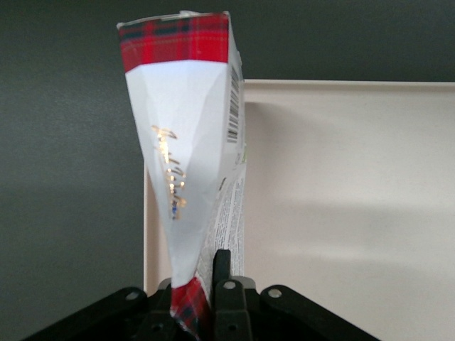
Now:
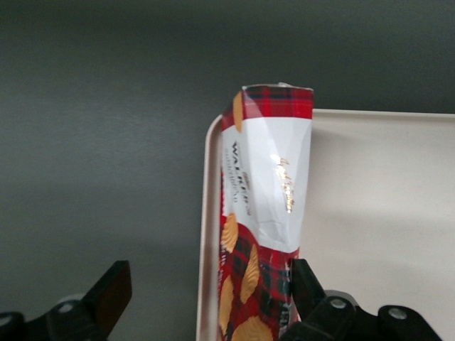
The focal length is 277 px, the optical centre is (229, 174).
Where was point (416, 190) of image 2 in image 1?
[375, 166]
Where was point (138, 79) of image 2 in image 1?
[68, 52]
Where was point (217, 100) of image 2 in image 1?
hidden
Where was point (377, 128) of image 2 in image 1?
[333, 101]
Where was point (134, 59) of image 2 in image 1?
[61, 29]
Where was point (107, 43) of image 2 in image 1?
[28, 10]
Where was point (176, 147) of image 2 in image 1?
[114, 128]
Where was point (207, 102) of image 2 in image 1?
hidden
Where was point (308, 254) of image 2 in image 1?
[264, 241]
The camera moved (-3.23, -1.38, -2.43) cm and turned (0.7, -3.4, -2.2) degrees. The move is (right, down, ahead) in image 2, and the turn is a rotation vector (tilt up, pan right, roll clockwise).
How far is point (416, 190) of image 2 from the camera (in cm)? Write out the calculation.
Same point in image 1: (375, 166)
Lens distortion: small
Without the rotation = (375, 166) rotated by (-0.7, 3.4, 2.2) degrees = (397, 175)
Shift in x = 397 - 416 = -19 px
Pixels from centre = 397 - 229 = 168 px
Depth = (focal length * move right - pixels from centre * move ahead) / shift = (277 * (-3.23) - 168 * (-2.43)) / (-19) = (-894.71 - (-408.24)) / (-19) = -486.47 / (-19) = 25.6 cm
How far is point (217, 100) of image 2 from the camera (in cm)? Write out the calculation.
Same point in image 1: hidden, so can't triangulate
Depth: about 26.8 cm
